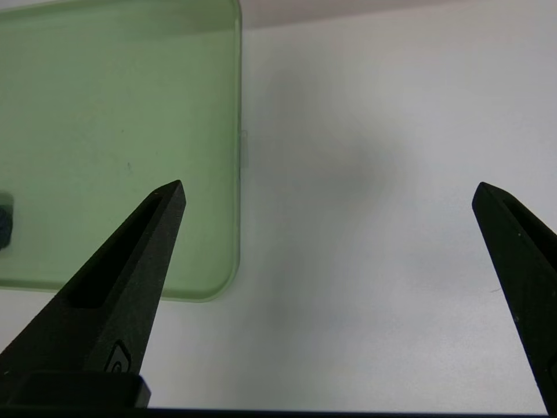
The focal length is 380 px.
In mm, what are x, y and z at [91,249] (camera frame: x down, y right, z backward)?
(37, -170, -350)

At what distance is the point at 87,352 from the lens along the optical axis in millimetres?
64

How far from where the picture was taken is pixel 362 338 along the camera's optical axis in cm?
28.1

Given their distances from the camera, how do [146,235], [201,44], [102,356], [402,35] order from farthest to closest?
[201,44], [402,35], [146,235], [102,356]

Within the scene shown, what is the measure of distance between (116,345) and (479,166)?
0.27 metres

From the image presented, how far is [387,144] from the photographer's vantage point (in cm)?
28.3

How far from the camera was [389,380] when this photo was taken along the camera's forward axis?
0.27m

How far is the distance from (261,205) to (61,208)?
0.20 metres

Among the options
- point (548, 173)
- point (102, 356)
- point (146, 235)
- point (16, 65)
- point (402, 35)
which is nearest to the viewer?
point (102, 356)

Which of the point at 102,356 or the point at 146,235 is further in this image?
the point at 146,235

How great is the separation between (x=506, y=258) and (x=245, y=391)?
0.864 feet

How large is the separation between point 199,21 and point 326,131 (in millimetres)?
151

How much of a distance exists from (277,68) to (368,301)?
0.655ft

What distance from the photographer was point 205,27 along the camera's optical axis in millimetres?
328

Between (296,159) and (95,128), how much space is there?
19.4 centimetres

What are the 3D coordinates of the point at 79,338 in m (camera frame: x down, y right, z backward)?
(0.023, -0.035, -0.067)

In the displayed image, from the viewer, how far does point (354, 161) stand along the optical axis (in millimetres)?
289

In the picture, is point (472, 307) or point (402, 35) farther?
point (402, 35)

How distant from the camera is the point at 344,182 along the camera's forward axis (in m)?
0.29

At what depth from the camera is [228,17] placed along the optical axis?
322 millimetres

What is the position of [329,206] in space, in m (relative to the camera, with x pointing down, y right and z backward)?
(-0.002, 0.040, -0.293)

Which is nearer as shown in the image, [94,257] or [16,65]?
[94,257]

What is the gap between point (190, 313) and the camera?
0.32 m
